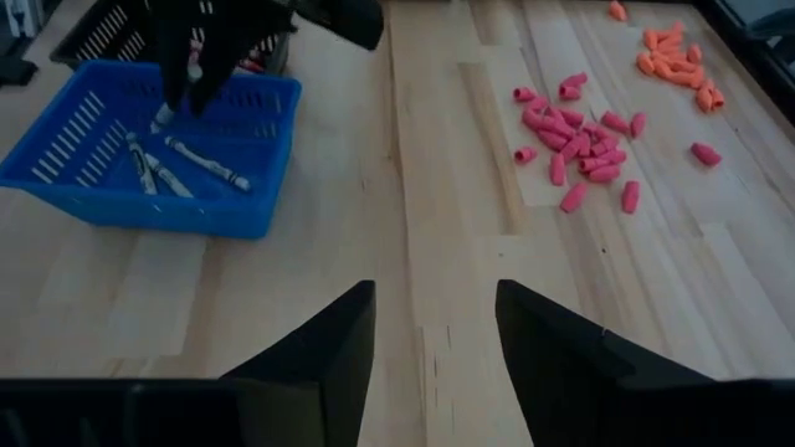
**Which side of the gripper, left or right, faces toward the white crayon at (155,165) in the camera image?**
Left

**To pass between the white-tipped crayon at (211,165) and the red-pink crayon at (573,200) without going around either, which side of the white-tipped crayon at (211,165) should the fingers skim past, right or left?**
Right

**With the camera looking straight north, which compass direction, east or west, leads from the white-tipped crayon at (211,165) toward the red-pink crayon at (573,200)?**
East

